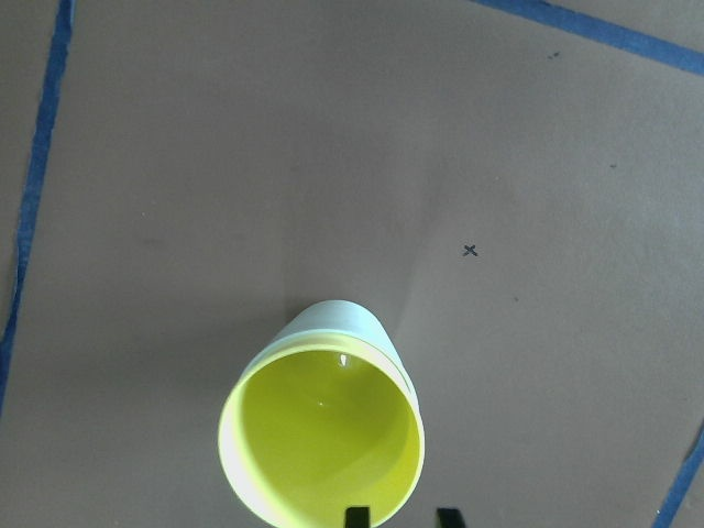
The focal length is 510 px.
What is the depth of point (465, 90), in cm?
25.9
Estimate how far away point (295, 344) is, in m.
0.19
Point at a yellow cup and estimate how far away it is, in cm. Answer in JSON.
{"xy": [321, 437], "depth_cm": 24.6}
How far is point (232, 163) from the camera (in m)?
0.27
